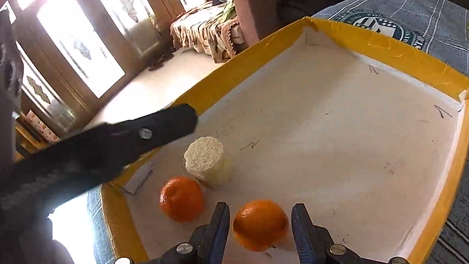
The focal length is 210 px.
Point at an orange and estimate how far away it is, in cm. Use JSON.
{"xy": [260, 224], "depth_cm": 11.4}
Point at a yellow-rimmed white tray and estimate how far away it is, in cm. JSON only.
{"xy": [393, 53], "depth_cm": 18.1}
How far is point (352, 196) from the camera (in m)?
0.141
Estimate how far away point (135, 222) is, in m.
0.167
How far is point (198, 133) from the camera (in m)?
0.215
